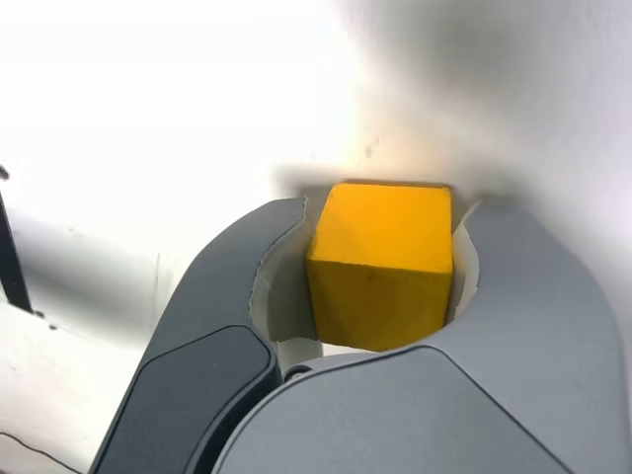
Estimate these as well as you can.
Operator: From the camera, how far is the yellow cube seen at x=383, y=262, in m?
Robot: 0.103m.
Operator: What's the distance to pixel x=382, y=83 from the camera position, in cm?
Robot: 11.9cm.
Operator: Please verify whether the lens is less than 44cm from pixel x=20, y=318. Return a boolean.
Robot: True
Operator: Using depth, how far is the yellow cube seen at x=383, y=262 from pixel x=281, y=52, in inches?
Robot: 2.9in.
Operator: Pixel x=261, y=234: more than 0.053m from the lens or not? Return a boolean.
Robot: True
